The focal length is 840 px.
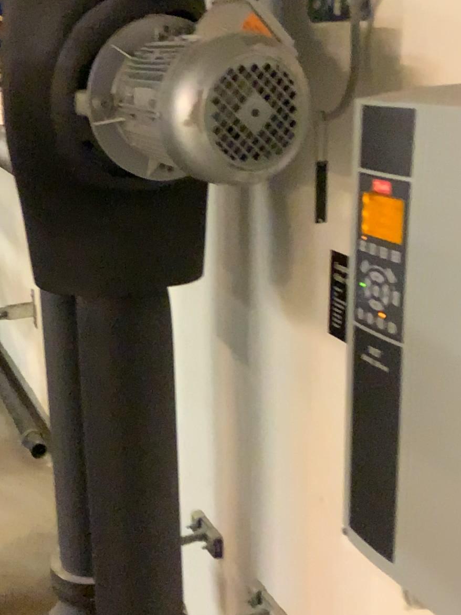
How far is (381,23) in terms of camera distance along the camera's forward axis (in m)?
1.03

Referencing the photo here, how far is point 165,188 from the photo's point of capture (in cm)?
114

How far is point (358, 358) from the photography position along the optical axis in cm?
74

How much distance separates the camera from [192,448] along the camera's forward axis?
1865mm

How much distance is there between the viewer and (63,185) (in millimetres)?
1125

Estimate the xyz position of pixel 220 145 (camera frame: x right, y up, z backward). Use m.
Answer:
(-0.01, 0.16, -0.84)

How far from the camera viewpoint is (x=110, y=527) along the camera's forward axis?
4.52 feet

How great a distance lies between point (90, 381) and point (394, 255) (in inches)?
28.6

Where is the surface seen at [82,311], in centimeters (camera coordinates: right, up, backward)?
(-22, -1, -122)

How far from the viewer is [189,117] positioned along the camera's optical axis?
0.81 metres

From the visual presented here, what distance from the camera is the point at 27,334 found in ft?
11.3

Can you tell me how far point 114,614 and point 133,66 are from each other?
3.04 feet

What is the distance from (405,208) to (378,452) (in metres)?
0.23

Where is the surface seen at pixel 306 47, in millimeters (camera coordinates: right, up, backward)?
(109, 371, -1185)

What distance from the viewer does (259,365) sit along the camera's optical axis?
1.51 meters
